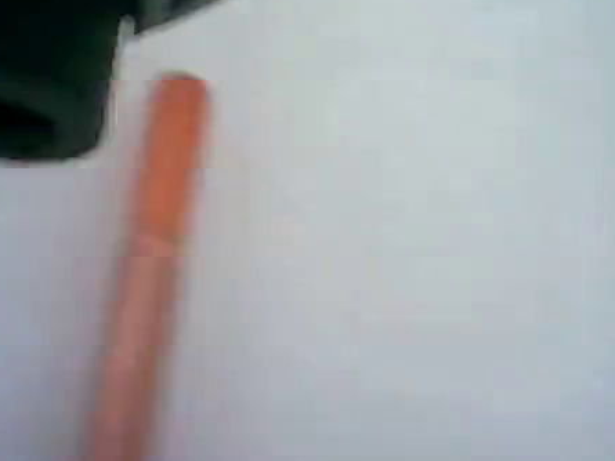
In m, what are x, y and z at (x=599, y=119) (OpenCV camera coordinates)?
(0.096, -0.037, 0.209)

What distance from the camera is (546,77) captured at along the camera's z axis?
0.21 meters

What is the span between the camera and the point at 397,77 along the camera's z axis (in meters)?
0.22

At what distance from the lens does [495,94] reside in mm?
212

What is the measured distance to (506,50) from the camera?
20.9 cm

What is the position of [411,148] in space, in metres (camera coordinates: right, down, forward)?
(0.037, -0.029, 0.222)

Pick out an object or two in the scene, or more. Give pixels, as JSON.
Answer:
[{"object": "orange bolt", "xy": [138, 311]}]

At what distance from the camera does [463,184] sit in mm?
222

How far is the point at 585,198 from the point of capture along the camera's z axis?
216 mm

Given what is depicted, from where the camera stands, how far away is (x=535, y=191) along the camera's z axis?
0.22m

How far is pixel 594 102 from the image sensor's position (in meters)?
0.21
